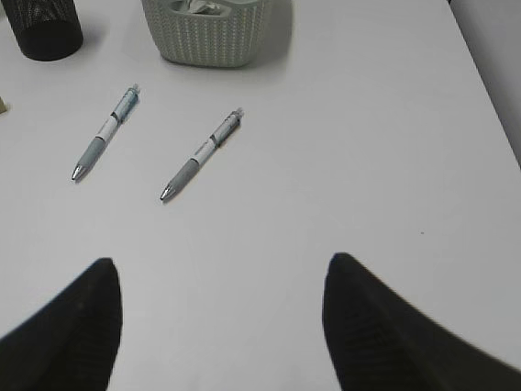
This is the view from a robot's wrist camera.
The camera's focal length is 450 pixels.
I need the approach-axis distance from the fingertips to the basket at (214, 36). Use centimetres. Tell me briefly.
About 43 cm, forward only.
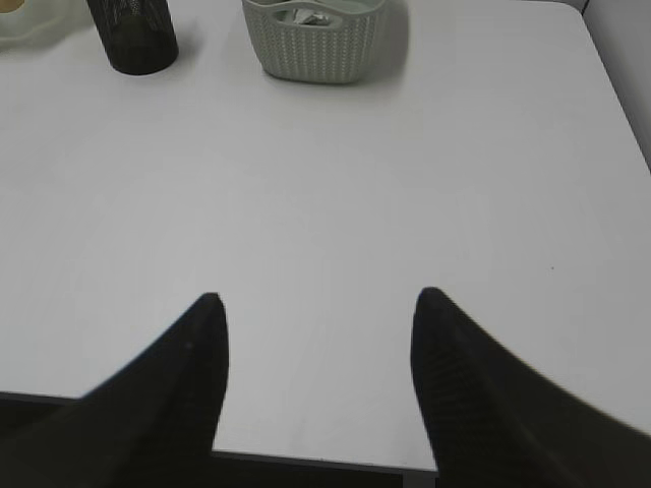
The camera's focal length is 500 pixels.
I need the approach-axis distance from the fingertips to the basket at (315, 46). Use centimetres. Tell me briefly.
About 42 cm, forward only.
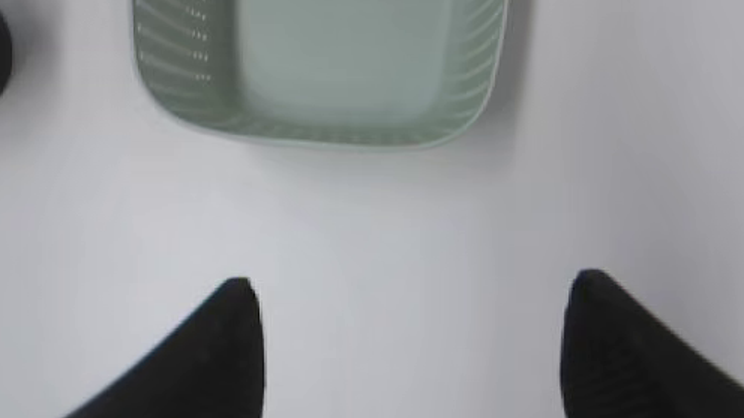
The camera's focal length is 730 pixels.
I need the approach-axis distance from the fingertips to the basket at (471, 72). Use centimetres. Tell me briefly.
About 23 cm, forward only.
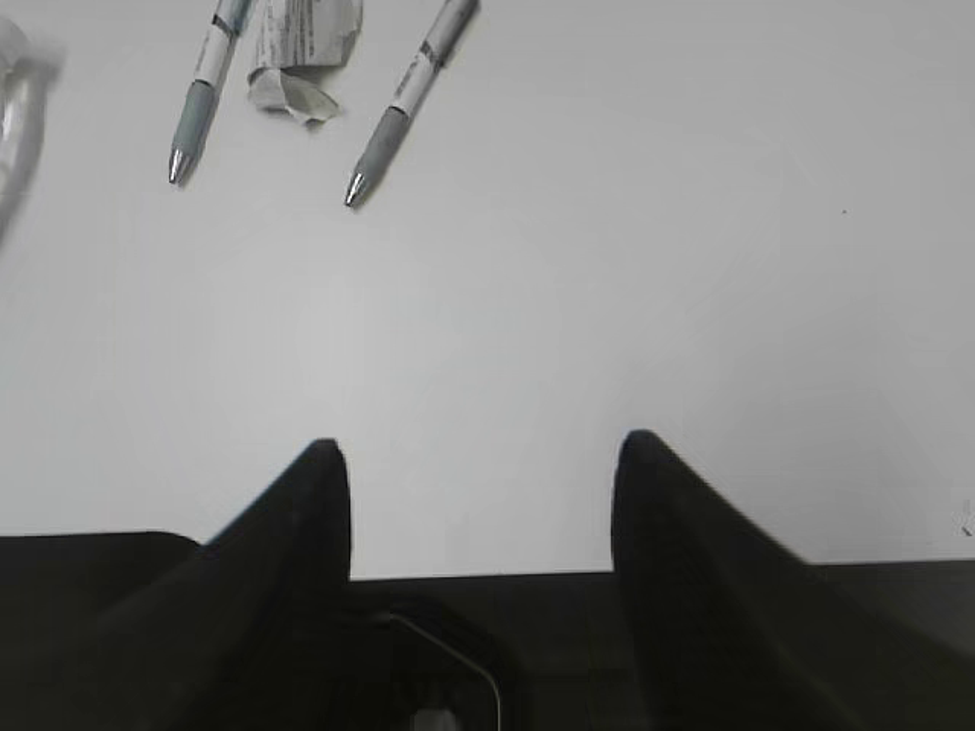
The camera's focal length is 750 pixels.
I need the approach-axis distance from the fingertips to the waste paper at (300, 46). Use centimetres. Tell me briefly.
About 30 cm, forward only.
